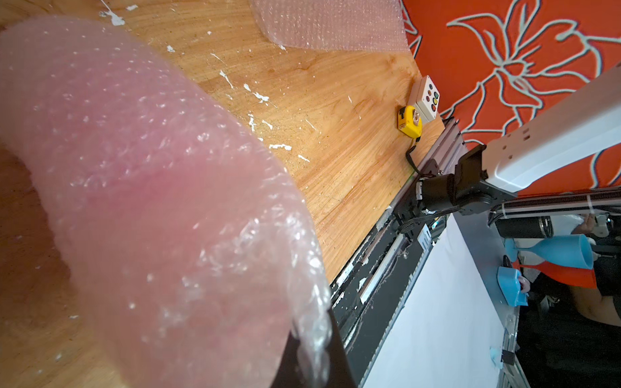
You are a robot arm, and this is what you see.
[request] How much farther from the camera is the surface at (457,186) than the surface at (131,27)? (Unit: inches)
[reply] 5.9 inches.
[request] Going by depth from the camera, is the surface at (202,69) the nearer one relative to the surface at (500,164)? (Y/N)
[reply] Y.
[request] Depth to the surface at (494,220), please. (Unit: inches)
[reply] 25.2 inches.
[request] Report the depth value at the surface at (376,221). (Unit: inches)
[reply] 14.4 inches.
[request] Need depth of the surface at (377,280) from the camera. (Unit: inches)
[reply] 13.7 inches.
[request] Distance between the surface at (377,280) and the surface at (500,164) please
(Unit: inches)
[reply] 9.0 inches.
